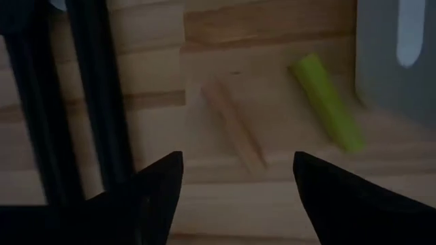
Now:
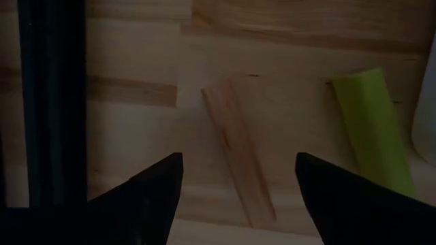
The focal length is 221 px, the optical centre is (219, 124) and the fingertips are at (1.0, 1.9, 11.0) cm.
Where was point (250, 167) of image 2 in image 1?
[244, 137]
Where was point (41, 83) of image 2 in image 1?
[99, 105]
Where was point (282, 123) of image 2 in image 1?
[262, 101]
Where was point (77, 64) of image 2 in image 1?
[117, 88]
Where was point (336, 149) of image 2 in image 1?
[305, 109]
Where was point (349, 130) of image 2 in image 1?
[308, 96]
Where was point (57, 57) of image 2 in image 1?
[105, 86]
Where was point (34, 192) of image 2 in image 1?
[104, 179]
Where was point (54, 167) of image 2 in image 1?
[113, 161]
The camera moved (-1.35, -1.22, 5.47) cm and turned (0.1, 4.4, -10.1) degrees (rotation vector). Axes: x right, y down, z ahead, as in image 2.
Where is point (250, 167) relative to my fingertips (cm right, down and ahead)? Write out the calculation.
Match in image 1: (244, 137)
Lens distortion: small
Without the rotation = (244, 137) rotated by (-0.1, -4.4, 10.1) degrees = (224, 140)
Disparity in y = 140 − 167 = -27 px
Pixels from centre = 140 − 124 = 16 px
Depth = (focal length × move down − pixels from centre × move ahead) ÷ disparity = (221 × (-1.22) − 16 × 5.47) ÷ (-27) = (-269.62 − 87.52) ÷ (-27) = -357.14 ÷ (-27) = 13.2 cm
Right of the camera = (x − centre x) × depth ÷ focal length = (250 − 219) × 13.2 ÷ 221 = 1.9 cm
Down from the camera = (y − centre y) × depth ÷ focal length = (167 − 124) × 13.2 ÷ 221 = 2.6 cm
From the fingertips = (right, down, depth) − fingertips = (1.9, 2.6, 13.2) − (1.0, 1.9, 11.0) = (0.9, 0.7, 2.2) cm
Between the fingers? no
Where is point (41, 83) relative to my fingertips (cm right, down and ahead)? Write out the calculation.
Match in image 1: (99, 105)
Lens distortion: small
Without the rotation = (99, 105) rotated by (-0.1, -4.4, 10.1) degrees = (82, 81)
Disparity in x = 82 − 41 = 41 px
Pixels from centre = 82 − 219 = -137 px
Depth = (focal length × move right − pixels from centre × move ahead) ÷ disparity = (221 × (-1.35) − (-137) × 5.47) ÷ 41 = (-298.35 − (-749.39)) ÷ 41 = 451.04 ÷ 41 = 11.0 cm
Right of the camera ≈ -9.0 cm
Down from the camera ≈ -2.1 cm
From the fingertips = (right, down, depth) − fingertips = (-9.0, -2.1, 11.0) − (1.0, 1.9, 11.0) = (-10.0, -4.0, 0.0) cm
Between the fingers? no
